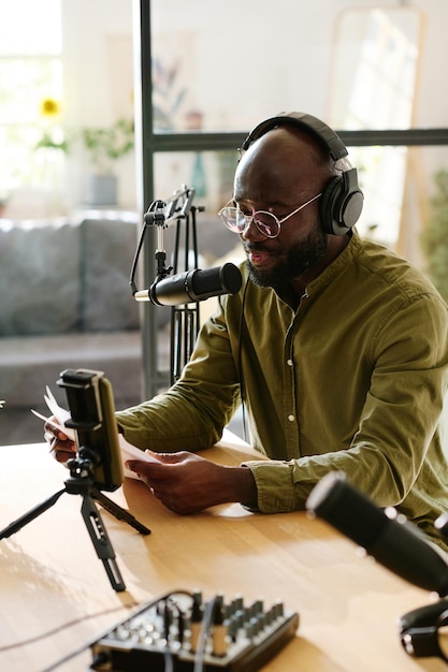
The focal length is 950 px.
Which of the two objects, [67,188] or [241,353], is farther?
[67,188]

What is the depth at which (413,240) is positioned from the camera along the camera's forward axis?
11.3ft

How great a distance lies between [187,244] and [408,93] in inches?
61.6

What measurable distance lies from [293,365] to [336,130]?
64.4 inches

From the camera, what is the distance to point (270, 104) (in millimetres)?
3264

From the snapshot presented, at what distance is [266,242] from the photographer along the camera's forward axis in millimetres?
1703

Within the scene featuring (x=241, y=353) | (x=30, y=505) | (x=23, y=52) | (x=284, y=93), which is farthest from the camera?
(x=23, y=52)

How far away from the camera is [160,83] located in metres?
3.19

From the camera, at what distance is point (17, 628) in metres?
1.08

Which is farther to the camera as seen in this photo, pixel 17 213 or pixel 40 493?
pixel 17 213

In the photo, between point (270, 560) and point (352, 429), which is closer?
point (270, 560)

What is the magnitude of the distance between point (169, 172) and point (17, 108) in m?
3.87

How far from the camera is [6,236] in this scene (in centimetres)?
514

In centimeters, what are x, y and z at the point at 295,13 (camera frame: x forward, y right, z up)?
(322, 24, 110)

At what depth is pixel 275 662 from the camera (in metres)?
0.99

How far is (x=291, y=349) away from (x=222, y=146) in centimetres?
151

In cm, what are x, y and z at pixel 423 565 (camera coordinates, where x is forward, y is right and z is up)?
(89, 19, -21)

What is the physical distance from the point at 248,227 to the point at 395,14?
191 centimetres

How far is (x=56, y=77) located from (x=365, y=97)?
4.03m

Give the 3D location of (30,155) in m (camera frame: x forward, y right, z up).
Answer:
(6.87, -1.40, 1.31)

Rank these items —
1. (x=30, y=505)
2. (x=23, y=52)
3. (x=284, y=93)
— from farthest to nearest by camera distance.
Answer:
(x=23, y=52) > (x=284, y=93) > (x=30, y=505)

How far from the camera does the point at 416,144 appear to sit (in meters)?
3.21

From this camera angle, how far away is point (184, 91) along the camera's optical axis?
3363 mm
